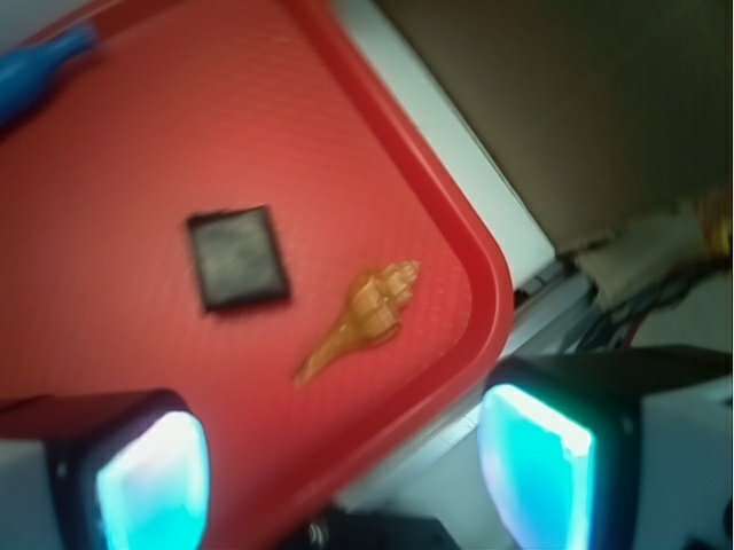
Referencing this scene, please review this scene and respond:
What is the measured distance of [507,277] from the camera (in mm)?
203

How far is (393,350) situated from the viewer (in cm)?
20.6

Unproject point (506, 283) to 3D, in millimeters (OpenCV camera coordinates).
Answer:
(85, 2, 202)

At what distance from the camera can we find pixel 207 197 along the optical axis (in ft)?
0.665

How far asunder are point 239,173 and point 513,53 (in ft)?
0.501

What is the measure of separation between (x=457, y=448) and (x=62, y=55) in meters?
0.307

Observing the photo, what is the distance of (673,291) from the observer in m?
0.211

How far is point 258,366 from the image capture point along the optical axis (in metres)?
0.194

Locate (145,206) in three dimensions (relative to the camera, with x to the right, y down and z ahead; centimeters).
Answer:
(-10.8, -3.9, 19.7)

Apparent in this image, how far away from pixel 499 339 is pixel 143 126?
22.5 centimetres

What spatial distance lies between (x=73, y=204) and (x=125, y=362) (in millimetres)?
88

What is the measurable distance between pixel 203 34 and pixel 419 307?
0.673 ft

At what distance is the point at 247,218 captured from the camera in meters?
0.180

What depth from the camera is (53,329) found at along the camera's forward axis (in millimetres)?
180

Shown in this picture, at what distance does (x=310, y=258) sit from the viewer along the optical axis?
207mm

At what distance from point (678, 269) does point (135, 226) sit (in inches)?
12.27

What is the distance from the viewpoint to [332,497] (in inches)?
7.14

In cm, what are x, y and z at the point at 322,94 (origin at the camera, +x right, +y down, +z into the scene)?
(-1.5, -11.0, 22.2)
